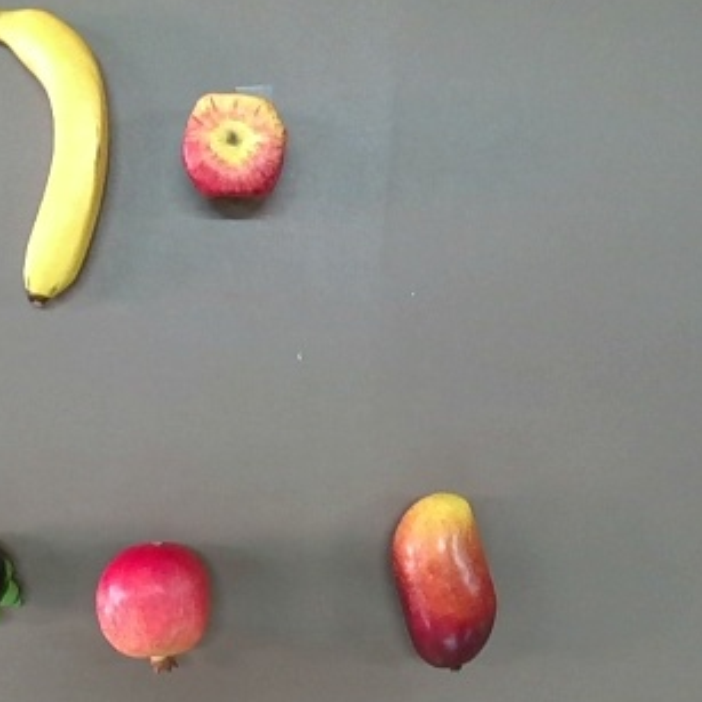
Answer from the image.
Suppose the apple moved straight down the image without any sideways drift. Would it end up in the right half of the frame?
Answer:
No
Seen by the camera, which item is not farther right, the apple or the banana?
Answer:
The banana
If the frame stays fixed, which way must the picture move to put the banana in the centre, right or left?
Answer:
Right
